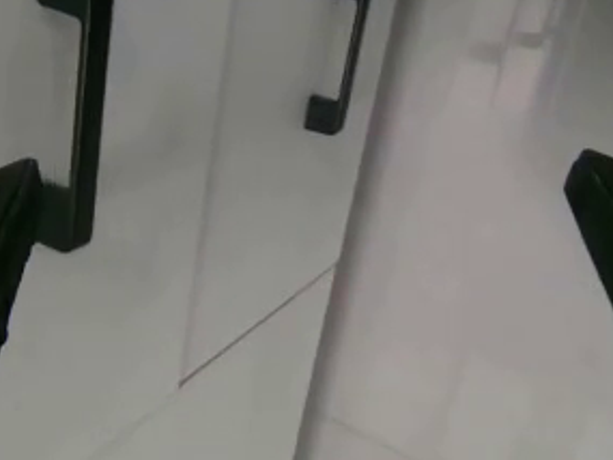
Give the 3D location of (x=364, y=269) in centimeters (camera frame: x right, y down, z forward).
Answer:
(4.8, 3.4, 60.0)

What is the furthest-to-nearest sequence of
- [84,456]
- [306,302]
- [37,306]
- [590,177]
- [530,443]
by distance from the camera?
[530,443] > [306,302] > [84,456] > [37,306] > [590,177]

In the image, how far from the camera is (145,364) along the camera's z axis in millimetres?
346

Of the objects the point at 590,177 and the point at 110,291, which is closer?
the point at 590,177

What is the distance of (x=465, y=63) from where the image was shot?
0.528 m

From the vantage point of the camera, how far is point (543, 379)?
1.929ft

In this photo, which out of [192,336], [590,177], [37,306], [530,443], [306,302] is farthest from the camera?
[530,443]

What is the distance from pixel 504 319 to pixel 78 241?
0.421 m

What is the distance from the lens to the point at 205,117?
1.054ft

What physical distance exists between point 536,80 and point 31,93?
1.303 ft

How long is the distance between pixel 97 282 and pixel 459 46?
1.128 ft

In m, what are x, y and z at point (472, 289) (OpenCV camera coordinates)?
(0.134, 0.049, 0.583)

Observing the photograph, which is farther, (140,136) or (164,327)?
(164,327)

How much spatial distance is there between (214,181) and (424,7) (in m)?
0.253

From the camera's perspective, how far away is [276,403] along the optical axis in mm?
556

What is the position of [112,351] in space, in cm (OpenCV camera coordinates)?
(-8.9, 5.6, 31.8)

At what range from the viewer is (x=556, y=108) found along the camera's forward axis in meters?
0.522

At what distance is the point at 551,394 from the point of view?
1.934ft

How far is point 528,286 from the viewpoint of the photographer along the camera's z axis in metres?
0.569

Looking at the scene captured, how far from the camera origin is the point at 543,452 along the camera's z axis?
0.607 m

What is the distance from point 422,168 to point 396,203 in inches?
1.37

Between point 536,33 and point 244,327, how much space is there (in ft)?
0.962

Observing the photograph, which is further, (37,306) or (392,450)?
(392,450)
